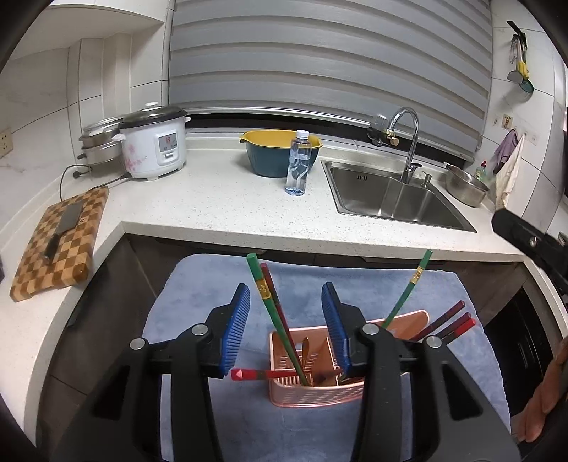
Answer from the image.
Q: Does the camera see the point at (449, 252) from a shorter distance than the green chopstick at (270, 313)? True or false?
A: false
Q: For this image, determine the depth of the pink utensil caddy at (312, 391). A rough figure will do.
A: 16 cm
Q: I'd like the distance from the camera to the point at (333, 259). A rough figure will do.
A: 49 cm
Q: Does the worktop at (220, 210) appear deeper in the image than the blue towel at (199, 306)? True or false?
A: true
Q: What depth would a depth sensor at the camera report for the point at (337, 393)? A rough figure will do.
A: 18 cm
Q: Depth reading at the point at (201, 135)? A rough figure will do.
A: 89 cm
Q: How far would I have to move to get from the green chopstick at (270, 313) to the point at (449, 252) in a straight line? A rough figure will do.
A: 56 cm
